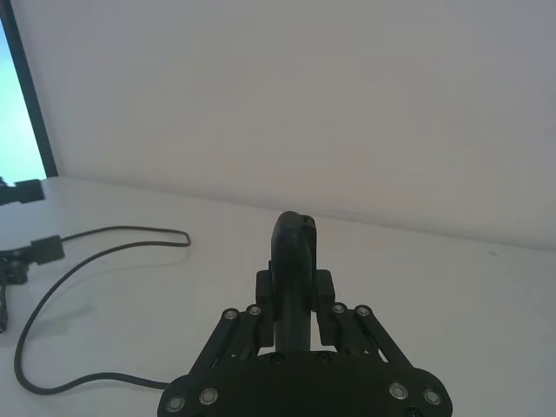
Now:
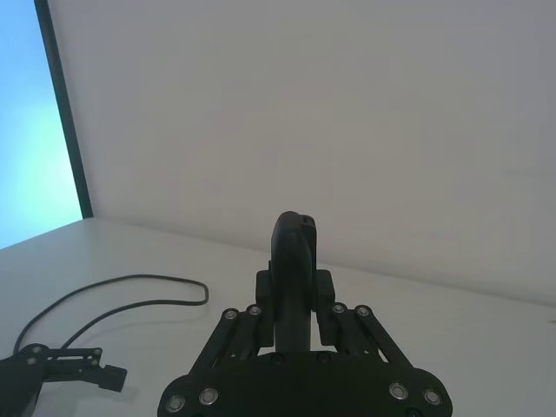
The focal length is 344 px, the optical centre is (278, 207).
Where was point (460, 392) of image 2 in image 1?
[416, 311]
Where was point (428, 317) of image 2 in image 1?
[390, 256]
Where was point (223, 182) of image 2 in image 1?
[196, 137]
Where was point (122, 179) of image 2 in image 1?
[89, 135]
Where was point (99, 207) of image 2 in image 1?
[65, 166]
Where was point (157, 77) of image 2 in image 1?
[124, 26]
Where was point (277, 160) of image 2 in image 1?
[250, 114]
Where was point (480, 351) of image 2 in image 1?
[434, 280]
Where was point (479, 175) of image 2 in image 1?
[438, 127]
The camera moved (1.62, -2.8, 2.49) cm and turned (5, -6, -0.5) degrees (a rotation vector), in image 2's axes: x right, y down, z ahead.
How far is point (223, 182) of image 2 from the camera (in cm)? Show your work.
In image 1: (196, 137)
Lens distortion: small
With the camera's turn undone = (196, 137) rotated by (-5, 6, 0.5) degrees = (235, 168)
Parallax in y = 168 − 182 = -14 px
Pixels from centre = 168 − 207 = -39 px
Depth = (focal length × move down − pixels from centre × move ahead) ÷ parallax = (344 × (-2.8) − (-39) × 2.49) ÷ (-14) = (-963.2 − (-97.11)) ÷ (-14) = -866.09 ÷ (-14) = 61.9 cm
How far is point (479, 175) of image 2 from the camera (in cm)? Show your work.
In image 1: (438, 127)
Lens distortion: small
With the camera's turn undone = (438, 127) rotated by (-5, 6, 0.5) degrees = (482, 156)
Parallax in y = 156 − 175 = -19 px
Pixels from centre = 156 − 207 = -51 px
Depth = (focal length × move down − pixels from centre × move ahead) ÷ parallax = (344 × (-2.8) − (-51) × 2.49) ÷ (-19) = (-963.2 − (-126.99)) ÷ (-19) = -836.21 ÷ (-19) = 44.0 cm
